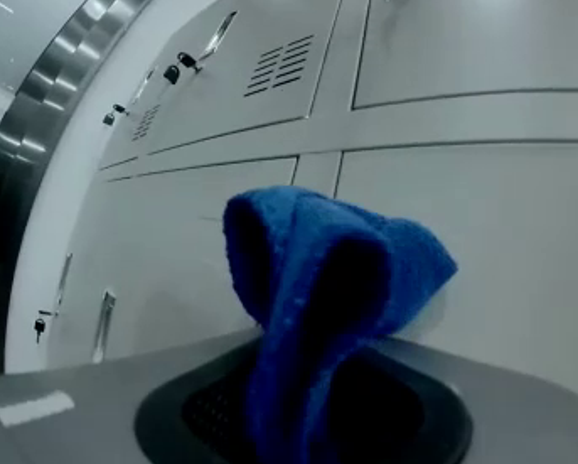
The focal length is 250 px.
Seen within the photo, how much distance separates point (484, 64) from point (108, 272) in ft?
1.336

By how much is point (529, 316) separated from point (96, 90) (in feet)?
2.717

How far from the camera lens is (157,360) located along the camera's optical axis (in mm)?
71

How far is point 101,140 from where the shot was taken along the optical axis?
21.09 inches

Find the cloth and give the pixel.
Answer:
(326,274)

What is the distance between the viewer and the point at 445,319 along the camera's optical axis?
0.091m

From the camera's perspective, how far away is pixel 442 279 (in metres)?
0.094

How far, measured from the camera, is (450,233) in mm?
97

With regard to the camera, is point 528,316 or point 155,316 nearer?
point 528,316

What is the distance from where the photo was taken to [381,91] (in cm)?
13.5

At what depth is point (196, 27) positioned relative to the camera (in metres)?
0.435

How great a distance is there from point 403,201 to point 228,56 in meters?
0.296

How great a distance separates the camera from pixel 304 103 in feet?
0.558

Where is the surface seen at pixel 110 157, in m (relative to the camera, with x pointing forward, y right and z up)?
(0.450, -0.364, 0.140)

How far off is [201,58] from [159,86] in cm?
13.7

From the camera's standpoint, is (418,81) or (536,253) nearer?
(536,253)

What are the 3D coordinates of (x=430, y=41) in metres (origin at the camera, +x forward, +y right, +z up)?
(0.122, 0.091, 0.122)

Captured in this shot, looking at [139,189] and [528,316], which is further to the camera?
[139,189]
